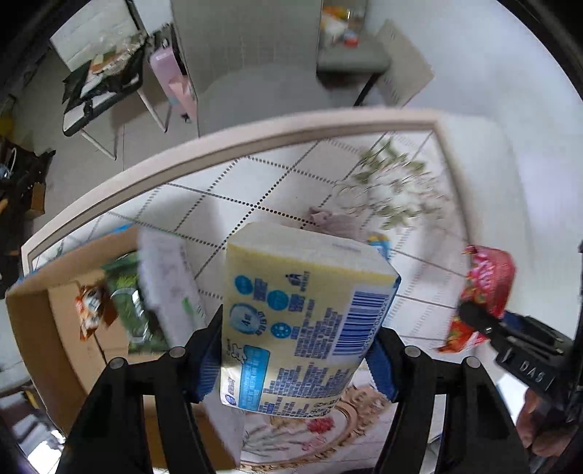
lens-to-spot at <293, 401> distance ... 0.092m
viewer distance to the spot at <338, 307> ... 0.076m
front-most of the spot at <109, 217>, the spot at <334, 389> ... The spot at <334, 389>
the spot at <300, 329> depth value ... 0.079m
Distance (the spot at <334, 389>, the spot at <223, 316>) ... 0.063m
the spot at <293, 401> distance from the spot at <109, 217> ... 0.304m
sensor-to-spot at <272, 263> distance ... 0.072m
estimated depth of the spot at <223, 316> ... 0.080m
